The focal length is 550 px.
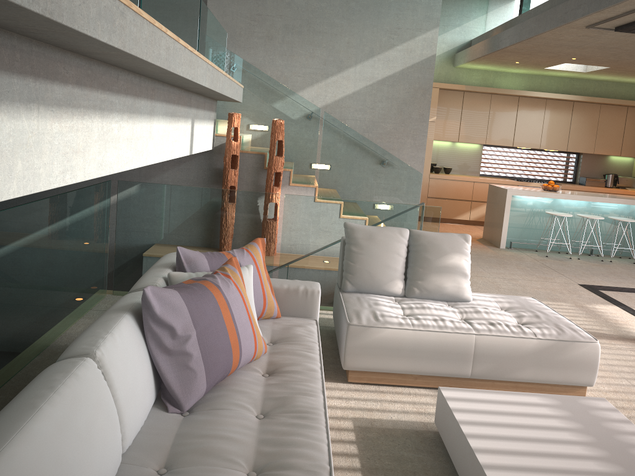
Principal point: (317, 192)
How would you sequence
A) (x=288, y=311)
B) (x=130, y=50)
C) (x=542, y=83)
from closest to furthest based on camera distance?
(x=130, y=50) → (x=288, y=311) → (x=542, y=83)

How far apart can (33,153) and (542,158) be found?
10511 millimetres

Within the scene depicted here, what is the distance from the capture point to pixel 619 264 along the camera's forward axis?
25.7ft

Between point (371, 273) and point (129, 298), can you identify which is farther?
point (371, 273)

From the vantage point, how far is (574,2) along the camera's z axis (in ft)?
19.5

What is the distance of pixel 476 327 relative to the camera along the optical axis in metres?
3.40

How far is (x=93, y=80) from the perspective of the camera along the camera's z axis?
2598mm

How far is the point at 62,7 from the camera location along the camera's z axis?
1559mm

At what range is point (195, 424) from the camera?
2058 mm

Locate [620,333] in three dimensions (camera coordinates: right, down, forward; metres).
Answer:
(2.64, 1.24, 4.78)

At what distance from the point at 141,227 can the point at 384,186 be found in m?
3.18

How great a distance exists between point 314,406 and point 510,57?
789 cm

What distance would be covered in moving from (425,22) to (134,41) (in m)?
6.31

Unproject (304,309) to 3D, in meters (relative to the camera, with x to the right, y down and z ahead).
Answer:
(-0.08, 0.71, 3.33)

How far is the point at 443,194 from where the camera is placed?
10.2m

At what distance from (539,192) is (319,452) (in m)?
7.11

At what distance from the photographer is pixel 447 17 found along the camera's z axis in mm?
10442

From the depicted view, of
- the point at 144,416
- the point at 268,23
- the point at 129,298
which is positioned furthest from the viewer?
the point at 268,23

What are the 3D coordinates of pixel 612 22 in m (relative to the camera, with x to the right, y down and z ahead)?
(3.18, -1.82, 5.89)

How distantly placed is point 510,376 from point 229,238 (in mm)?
2412

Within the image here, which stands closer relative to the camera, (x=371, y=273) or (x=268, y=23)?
(x=371, y=273)

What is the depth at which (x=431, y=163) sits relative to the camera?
10.5m

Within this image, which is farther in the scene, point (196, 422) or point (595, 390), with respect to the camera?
point (595, 390)
